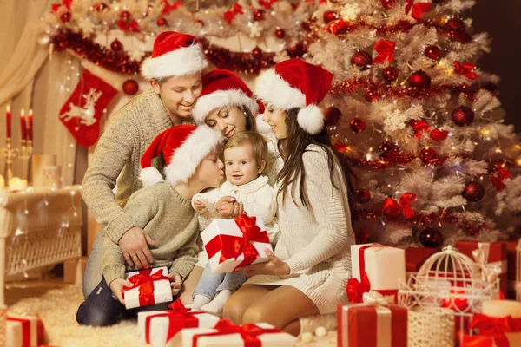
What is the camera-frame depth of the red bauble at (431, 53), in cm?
394.7
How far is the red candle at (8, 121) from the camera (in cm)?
410.9
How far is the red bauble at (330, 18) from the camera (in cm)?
420.3
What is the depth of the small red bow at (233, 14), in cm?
484.8
